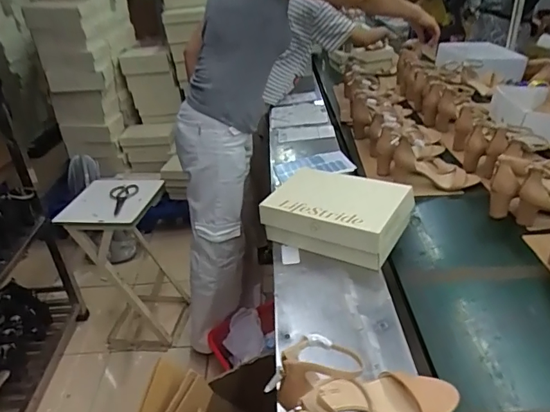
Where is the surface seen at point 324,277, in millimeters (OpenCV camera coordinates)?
(106, 153, 947)

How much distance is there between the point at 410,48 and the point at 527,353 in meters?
1.901

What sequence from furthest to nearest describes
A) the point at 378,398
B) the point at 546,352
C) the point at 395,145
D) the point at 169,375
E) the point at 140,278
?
the point at 140,278 → the point at 395,145 → the point at 169,375 → the point at 546,352 → the point at 378,398

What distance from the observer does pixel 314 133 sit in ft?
5.492

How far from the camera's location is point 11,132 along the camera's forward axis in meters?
1.659

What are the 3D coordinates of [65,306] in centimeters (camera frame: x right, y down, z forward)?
(-97.2, 46.7, 205.7)

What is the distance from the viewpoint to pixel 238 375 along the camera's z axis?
3.488ft

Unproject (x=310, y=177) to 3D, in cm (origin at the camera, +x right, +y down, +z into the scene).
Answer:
(8.9, -7.1, 110.6)

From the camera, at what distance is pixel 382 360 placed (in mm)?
749

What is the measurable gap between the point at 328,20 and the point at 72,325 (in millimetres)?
1793

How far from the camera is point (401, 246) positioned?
42.22 inches

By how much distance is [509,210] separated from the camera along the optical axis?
115.2cm

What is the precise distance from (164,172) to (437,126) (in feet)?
5.476

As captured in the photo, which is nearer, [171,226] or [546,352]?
[546,352]

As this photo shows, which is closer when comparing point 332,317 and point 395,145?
point 332,317

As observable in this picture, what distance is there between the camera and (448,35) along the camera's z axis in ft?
8.143

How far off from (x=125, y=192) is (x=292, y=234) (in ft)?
3.076

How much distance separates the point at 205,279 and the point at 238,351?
12.85 inches

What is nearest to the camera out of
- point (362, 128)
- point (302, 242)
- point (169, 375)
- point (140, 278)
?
point (169, 375)

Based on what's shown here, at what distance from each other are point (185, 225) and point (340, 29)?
1.448 m

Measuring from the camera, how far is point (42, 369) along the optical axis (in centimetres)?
181.4

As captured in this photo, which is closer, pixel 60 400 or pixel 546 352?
pixel 546 352

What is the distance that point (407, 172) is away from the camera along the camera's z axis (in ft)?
4.448
